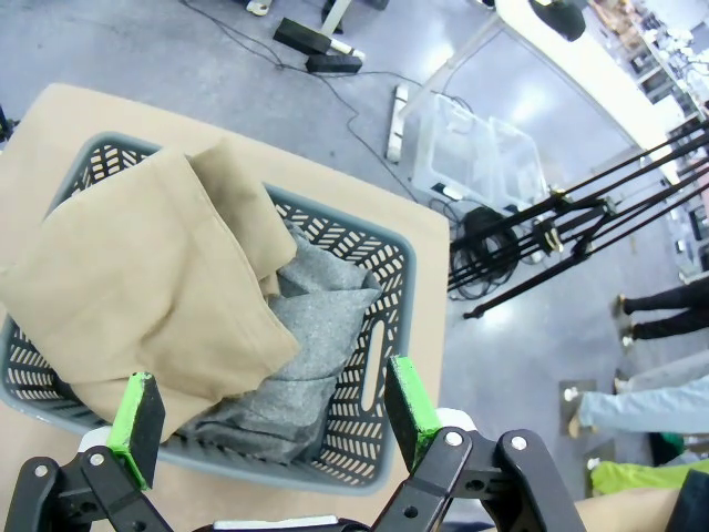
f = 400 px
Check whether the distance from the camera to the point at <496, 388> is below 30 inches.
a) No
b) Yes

a

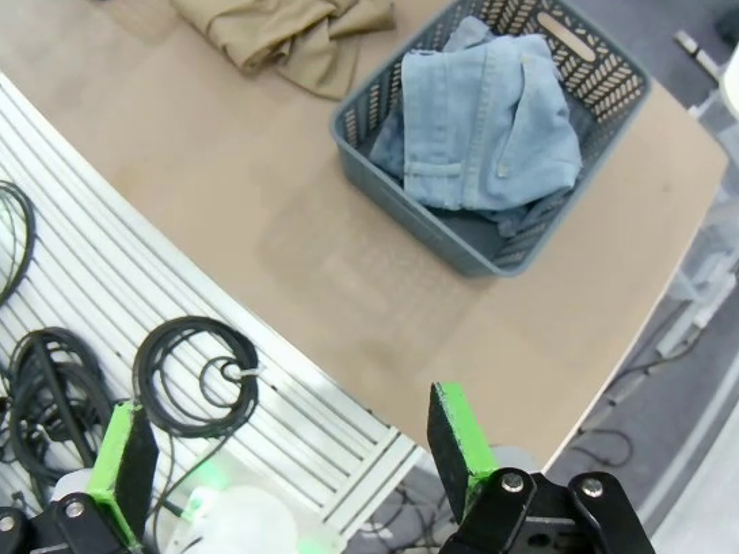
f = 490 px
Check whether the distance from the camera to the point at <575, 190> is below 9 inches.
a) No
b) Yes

a

